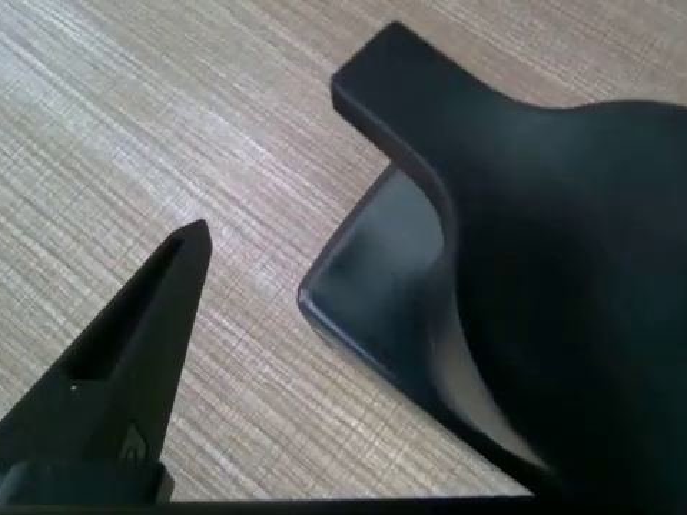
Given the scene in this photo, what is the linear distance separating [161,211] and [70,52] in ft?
0.272

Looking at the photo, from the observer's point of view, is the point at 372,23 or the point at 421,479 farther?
the point at 372,23

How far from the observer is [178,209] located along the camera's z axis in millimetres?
177

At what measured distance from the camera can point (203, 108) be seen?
0.616 feet

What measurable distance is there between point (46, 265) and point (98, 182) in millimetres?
36

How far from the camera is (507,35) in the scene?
196 millimetres

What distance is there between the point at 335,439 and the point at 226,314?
58mm

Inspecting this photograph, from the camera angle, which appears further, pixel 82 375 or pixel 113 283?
pixel 113 283

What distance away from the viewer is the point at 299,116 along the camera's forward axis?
187 millimetres

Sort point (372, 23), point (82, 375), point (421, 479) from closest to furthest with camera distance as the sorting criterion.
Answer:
point (82, 375), point (421, 479), point (372, 23)

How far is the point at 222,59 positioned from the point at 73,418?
0.164 m

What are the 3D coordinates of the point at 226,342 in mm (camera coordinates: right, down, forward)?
(-42, 30, 166)

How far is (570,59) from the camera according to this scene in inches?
7.59

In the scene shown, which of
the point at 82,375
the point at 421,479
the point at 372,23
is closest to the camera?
the point at 82,375

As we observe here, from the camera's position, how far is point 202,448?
158 millimetres

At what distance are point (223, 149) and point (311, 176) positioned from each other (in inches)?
1.42

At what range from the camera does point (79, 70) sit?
192 mm

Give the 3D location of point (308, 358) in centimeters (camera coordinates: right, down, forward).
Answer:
(-1.3, 3.5, 16.5)

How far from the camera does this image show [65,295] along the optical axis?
0.170 metres

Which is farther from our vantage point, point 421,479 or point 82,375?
point 421,479

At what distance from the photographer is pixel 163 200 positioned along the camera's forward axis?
178mm

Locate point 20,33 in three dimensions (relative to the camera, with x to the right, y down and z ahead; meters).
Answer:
(-0.136, -0.094, 0.196)

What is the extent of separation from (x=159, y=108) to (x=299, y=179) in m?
0.065
